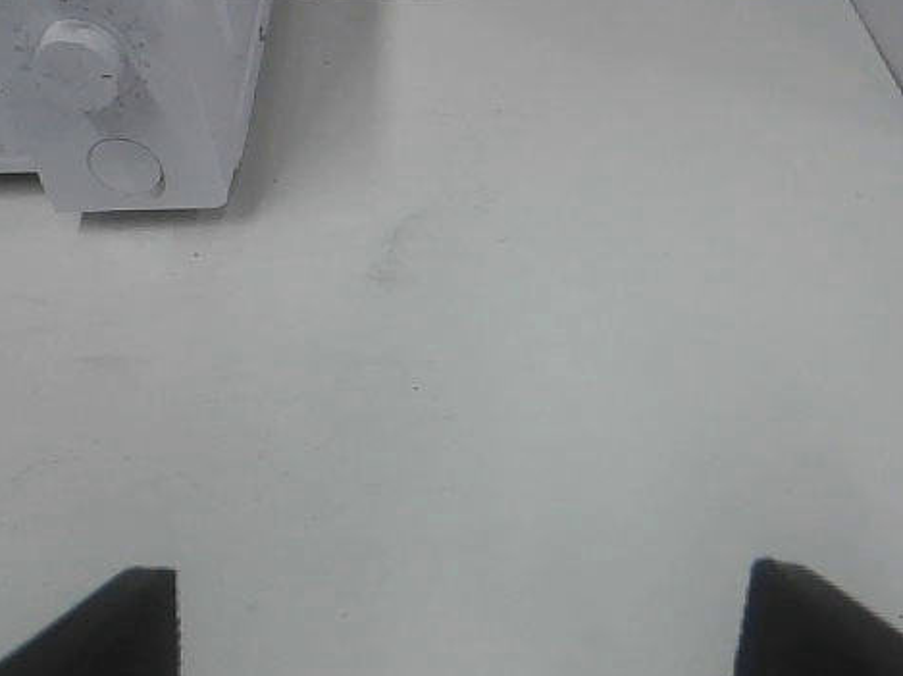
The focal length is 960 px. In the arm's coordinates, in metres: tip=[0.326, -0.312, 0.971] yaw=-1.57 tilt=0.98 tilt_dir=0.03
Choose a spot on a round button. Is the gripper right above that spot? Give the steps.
Round button: at (79, 64)
Spot straight below the gripper: below the picture
Offset right in the picture ≈ -0.167 m
Offset up in the picture ≈ 0.323 m
Picture right, in the arm's axes = (cos(yaw), sin(yaw)) = (cos(-1.57), sin(-1.57)) = (0.001, -1.000)
Picture up, in the arm's axes = (-sin(yaw), cos(yaw)) = (1.000, 0.001)
Move = offset right × picture right + offset up × picture up = -0.167 × (0.001, -1.000) + 0.323 × (1.000, 0.001) = (0.323, 0.167) m
Goal = tip + move = (0.326, -0.312) + (0.323, 0.167) = (0.649, -0.145) m
Length of the move = √(0.323² + 0.167²) = 0.364 m
Lined up (within 0.02 m)? 0.364 ≥ 0.02, so no
